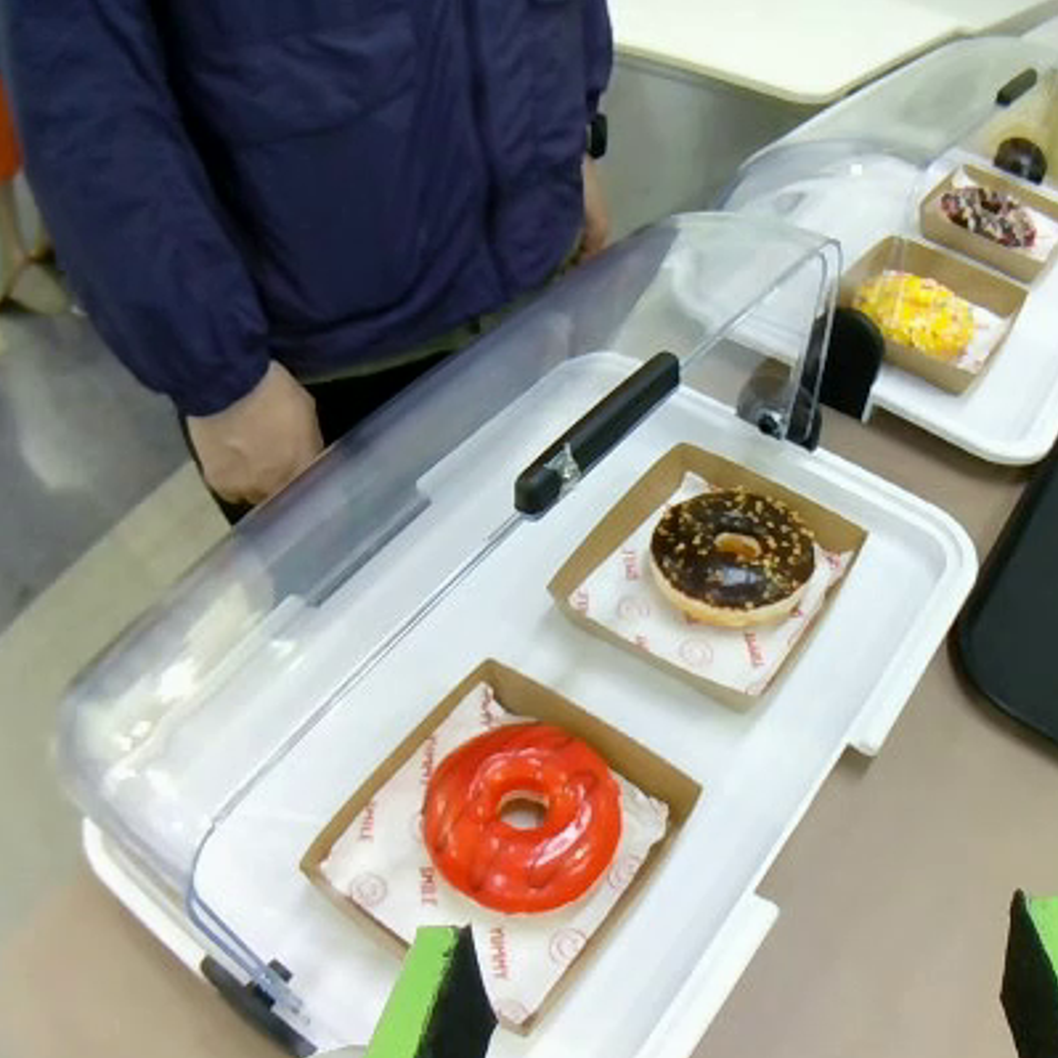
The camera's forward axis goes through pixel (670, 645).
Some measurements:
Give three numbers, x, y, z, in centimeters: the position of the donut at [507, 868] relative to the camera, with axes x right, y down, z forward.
(-7.1, 9.7, 40.5)
